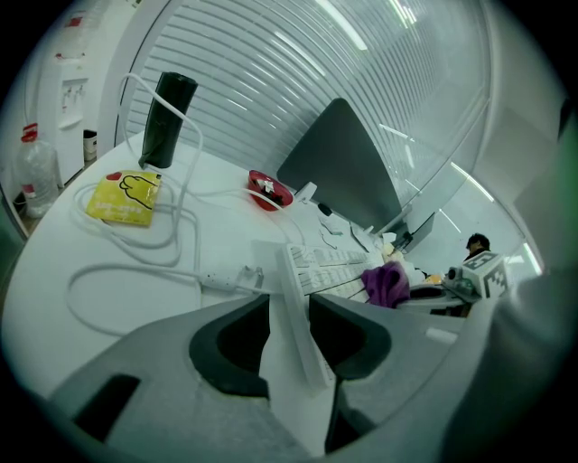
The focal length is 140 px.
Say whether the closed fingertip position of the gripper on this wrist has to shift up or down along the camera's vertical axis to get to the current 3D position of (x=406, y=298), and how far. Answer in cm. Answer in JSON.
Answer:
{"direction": "down", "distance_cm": 4.6}

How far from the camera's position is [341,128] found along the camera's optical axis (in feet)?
0.842

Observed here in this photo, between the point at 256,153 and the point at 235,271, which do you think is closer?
the point at 235,271

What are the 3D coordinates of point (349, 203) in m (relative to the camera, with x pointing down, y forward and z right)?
(-0.096, 0.484, 0.224)

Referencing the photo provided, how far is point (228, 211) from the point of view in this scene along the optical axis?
0.571ft

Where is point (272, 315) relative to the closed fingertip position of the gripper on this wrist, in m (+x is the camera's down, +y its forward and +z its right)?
(0.027, 0.005, -0.024)

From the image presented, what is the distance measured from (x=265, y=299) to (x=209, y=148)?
32.4 centimetres

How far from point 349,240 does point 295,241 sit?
0.268 m

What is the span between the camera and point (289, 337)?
0.352ft

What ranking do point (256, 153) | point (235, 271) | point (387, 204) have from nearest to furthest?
point (235, 271) < point (256, 153) < point (387, 204)

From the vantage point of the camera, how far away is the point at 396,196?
0.552m

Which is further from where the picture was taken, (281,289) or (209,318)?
(281,289)

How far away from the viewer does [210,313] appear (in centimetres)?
7.0

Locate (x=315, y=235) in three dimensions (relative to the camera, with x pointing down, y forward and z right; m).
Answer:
(0.013, 0.292, 0.057)

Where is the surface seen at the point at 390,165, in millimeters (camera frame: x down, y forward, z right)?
(-269, 468, 427)

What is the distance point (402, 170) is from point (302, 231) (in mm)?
627

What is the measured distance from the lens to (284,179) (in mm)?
325

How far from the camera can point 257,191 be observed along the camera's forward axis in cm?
22.1

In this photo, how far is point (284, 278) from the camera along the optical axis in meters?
0.116

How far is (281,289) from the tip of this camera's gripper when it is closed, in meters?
0.038

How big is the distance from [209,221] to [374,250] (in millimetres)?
652

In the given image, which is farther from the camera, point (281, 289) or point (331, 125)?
point (331, 125)

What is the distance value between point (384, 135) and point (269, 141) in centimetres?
39.3

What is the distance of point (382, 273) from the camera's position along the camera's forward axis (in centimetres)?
16.3

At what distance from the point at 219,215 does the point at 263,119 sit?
0.243m

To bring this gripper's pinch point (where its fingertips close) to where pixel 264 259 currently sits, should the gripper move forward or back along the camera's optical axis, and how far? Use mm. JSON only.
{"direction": "forward", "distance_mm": 48}

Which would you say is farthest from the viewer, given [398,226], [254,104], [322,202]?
[398,226]
